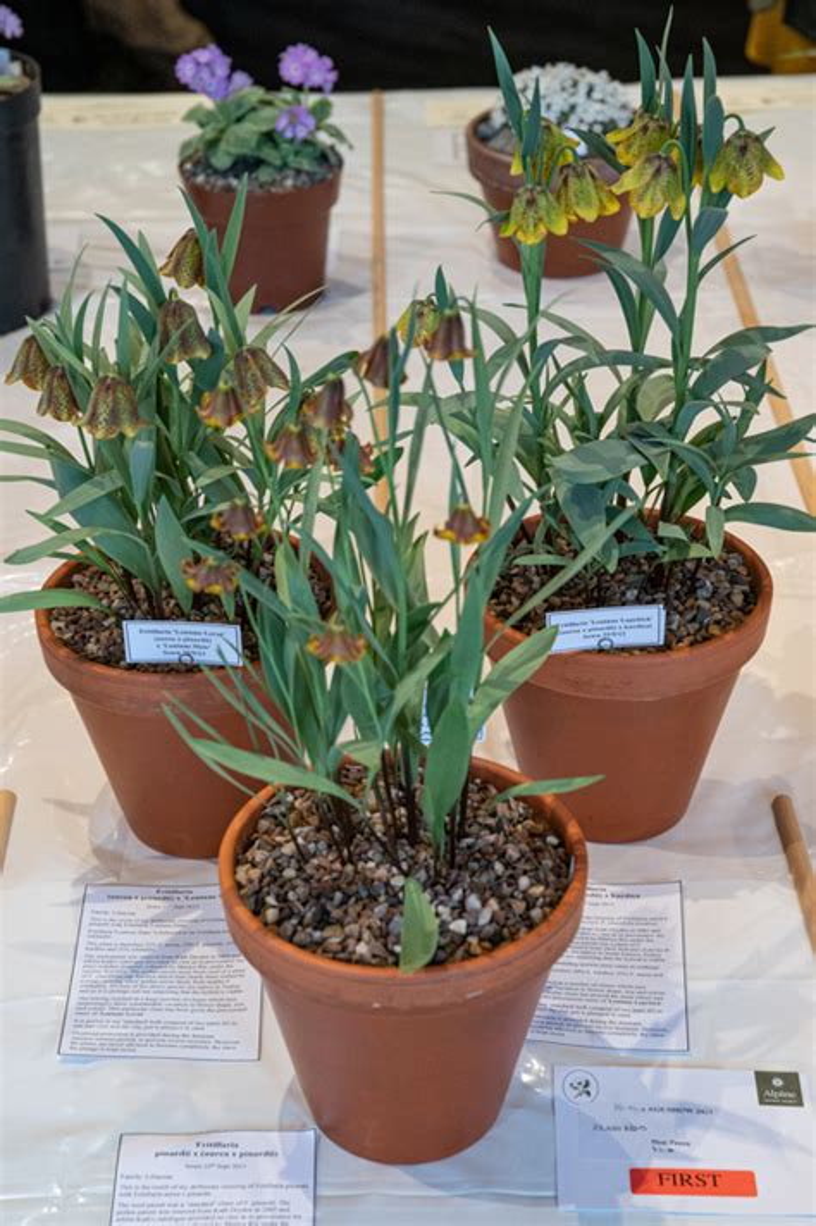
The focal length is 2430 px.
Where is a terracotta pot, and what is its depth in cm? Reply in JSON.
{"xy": [405, 1023], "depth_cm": 128.5}
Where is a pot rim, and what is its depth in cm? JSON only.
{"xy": [395, 975], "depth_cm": 126.0}
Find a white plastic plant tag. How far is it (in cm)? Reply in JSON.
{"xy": [183, 643], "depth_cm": 147.1}
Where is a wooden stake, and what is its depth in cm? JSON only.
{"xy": [379, 262], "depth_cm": 227.6}
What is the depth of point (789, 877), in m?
1.571
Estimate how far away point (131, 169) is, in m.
2.480
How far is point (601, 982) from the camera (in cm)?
148.9
